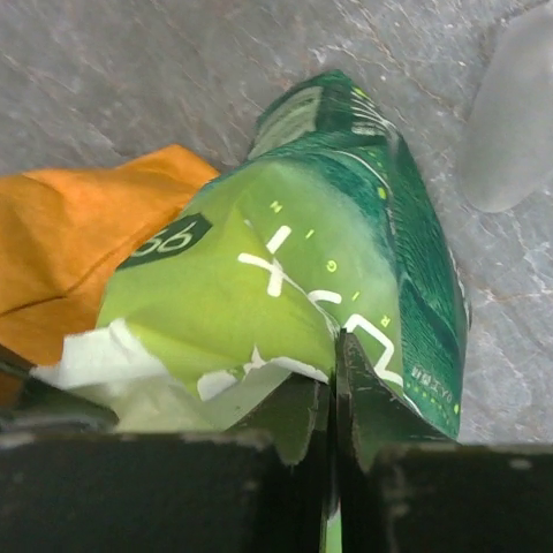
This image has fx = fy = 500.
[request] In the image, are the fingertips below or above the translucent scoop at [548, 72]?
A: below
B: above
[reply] A
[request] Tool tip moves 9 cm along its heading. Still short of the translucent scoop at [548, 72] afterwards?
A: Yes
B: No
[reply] A
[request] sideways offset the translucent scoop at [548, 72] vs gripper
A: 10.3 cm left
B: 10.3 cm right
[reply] B
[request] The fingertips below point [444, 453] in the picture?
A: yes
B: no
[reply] B
